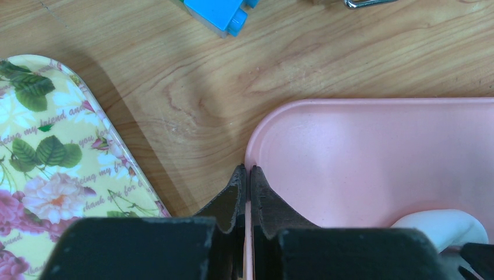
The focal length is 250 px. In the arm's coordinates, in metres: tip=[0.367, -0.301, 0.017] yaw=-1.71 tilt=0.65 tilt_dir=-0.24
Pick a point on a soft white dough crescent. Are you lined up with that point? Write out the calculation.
Soft white dough crescent: at (450, 227)
Spot straight below the gripper: (248, 170)
Gap right in the image ≈ 0.135 m
Gap up in the image ≈ -0.040 m
Image right, in the arm's axes = (cos(yaw), sin(yaw)) = (cos(-1.71), sin(-1.71)) = (-0.139, -0.990)
Image up, in the arm's axes = (-sin(yaw), cos(yaw)) = (0.990, -0.139)
Move = gap right · image right + gap up · image up = 0.135 · (-0.139, -0.990) + (-0.040) · (0.990, -0.139) = (-0.058, -0.128) m
Goal = tip + move = (0.367, -0.301) + (-0.058, -0.128) = (0.309, -0.429) m
Length of the move = √((-0.058)² + (-0.128)²) = 0.141 m
Lined up (within 0.02 m)? 0.141 ≥ 0.02, so no
